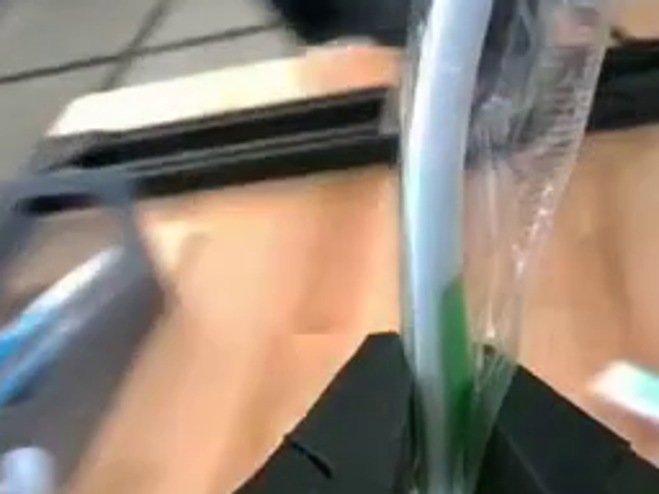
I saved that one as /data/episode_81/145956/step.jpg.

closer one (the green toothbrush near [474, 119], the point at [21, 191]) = The green toothbrush near [474, 119]
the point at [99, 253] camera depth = 0.502 m
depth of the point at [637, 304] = 0.403 m
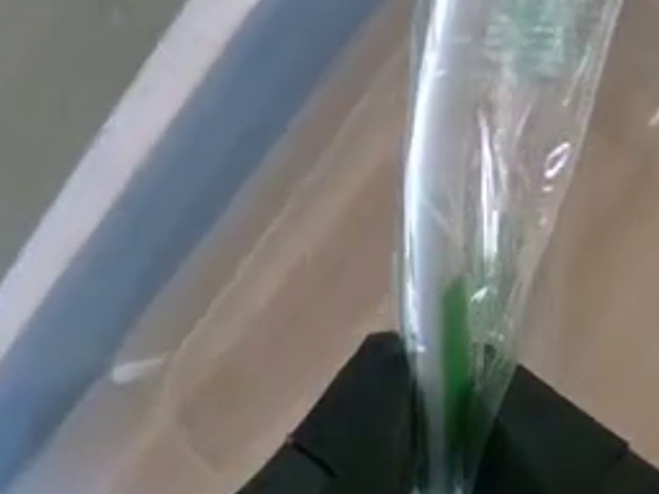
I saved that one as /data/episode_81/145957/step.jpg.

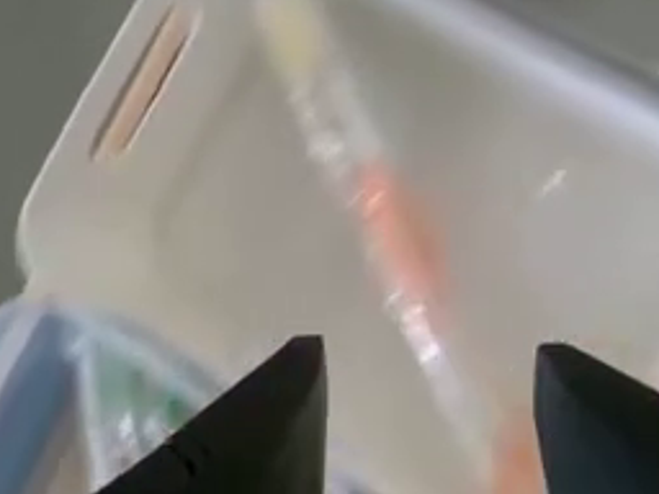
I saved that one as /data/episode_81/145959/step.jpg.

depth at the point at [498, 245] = 0.295 m
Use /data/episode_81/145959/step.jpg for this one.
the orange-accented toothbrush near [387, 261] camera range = 0.267 m
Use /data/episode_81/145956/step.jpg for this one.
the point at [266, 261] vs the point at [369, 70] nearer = The point at [266, 261]
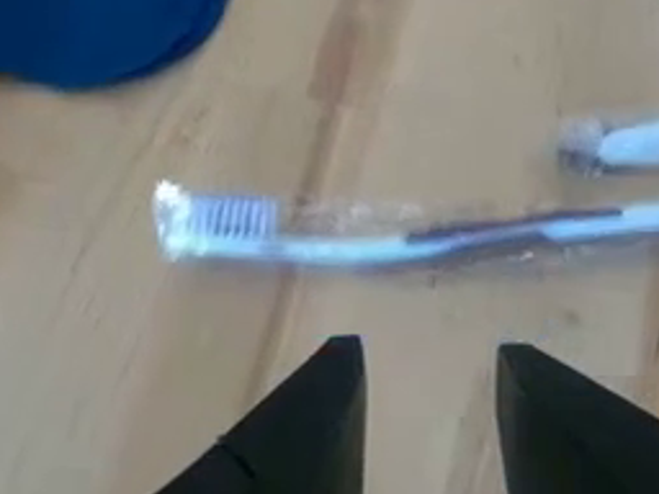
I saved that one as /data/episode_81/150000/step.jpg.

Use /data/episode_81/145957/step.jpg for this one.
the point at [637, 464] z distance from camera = 0.071 m
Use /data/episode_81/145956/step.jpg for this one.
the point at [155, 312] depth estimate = 0.499 m
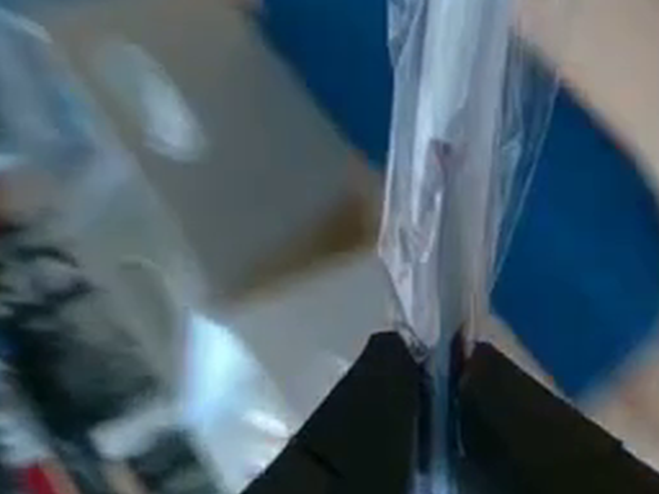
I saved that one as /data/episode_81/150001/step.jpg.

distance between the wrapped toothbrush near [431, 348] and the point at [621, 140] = 0.127 m
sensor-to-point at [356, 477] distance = 0.069 m
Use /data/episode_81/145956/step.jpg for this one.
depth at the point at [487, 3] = 0.080 m
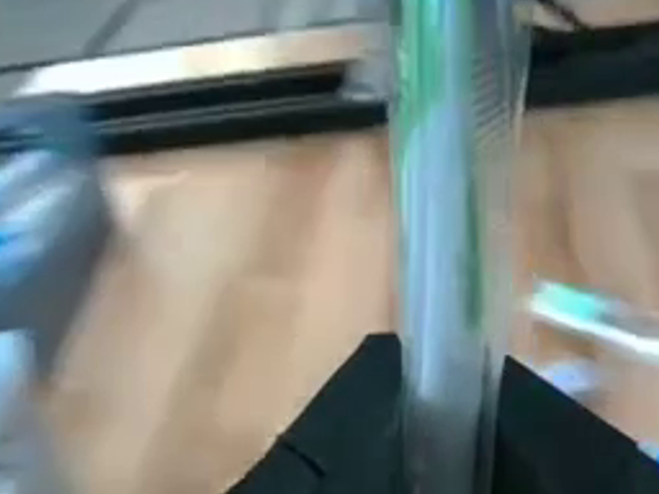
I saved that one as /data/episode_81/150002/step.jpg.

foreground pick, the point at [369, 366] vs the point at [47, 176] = The point at [369, 366]
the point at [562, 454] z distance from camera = 0.073 m
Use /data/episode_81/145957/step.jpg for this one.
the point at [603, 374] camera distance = 0.202 m
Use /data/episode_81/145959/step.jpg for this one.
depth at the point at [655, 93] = 0.210 m
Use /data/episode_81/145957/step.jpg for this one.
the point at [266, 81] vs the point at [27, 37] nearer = The point at [266, 81]
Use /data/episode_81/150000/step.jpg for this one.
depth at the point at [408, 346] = 0.228 m
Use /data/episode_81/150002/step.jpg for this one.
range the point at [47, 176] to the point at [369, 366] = 0.445 m
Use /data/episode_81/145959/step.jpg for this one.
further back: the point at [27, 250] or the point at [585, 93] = The point at [27, 250]
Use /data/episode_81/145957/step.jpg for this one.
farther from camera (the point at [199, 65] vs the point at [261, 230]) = The point at [261, 230]
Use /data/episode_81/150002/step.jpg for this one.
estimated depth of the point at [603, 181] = 0.469 m
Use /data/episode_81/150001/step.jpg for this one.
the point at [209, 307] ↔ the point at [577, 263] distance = 0.133 m
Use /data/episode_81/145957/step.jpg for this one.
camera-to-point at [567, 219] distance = 0.205 m
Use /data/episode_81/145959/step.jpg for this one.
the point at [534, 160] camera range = 0.292 m
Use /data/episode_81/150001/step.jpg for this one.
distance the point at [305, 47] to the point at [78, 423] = 3.170 m
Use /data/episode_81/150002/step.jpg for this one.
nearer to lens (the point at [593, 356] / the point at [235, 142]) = The point at [593, 356]
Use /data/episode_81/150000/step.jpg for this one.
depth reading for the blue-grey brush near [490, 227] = 0.238 m
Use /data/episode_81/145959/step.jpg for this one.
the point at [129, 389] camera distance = 0.271 m
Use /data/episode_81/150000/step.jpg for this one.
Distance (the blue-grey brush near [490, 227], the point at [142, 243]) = 0.100 m
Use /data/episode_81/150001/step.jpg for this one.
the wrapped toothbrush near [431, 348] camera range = 0.102 m
